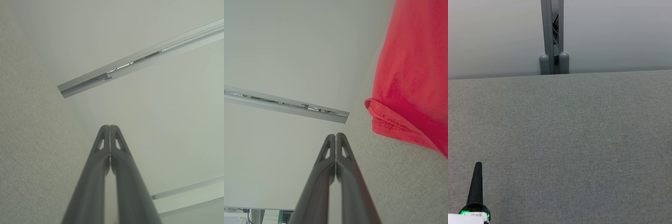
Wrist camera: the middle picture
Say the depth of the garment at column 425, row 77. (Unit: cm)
13.7 cm
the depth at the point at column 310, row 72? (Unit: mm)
697 mm
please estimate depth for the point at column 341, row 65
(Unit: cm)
69.4 cm
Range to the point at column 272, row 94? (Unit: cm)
72.7 cm
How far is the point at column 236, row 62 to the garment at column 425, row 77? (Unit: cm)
71.7 cm
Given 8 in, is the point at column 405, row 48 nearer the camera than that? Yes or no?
yes
